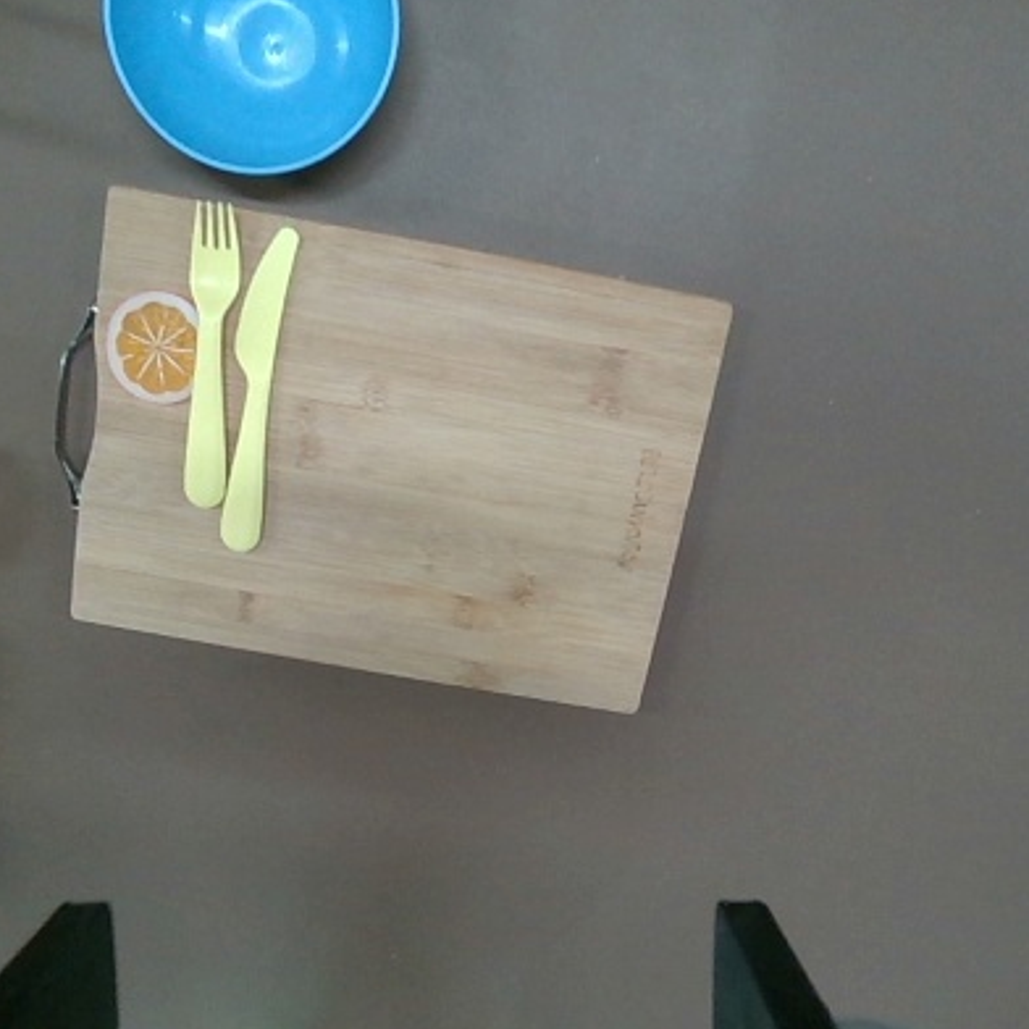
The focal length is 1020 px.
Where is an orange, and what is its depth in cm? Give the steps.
Position in the image: (153, 324)
Edges: (150, 292), (150, 402)
Apparent span = 402 - 292 = 110 px
Physical span ~ 5.6 cm
Depth = focal length * physical span / apparent span = 1020 * 5.6 / 110 = 51.9 cm
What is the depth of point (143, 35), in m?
0.470
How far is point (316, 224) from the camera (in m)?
0.516
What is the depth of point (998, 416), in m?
0.560
